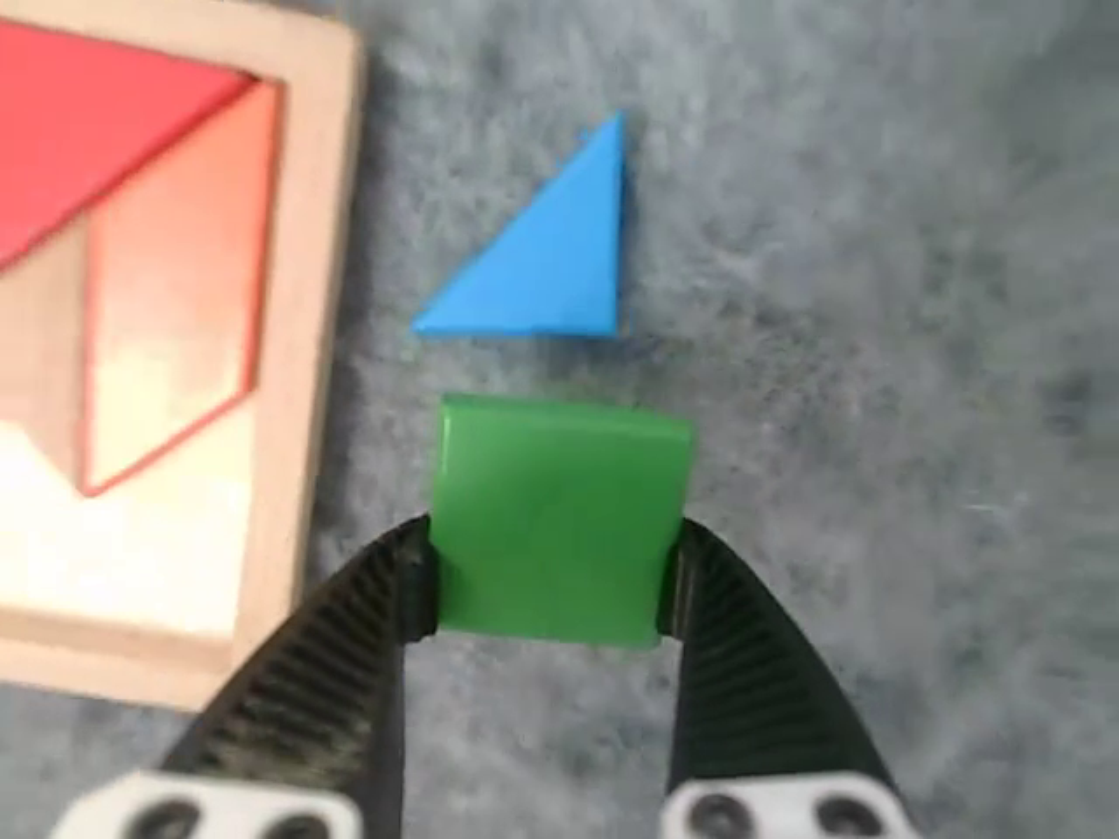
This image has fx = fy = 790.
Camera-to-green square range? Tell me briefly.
Close to 4.5 in.
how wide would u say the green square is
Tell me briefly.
Roughly 1.4 in.
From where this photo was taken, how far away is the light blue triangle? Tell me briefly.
Close to 5.0 in.
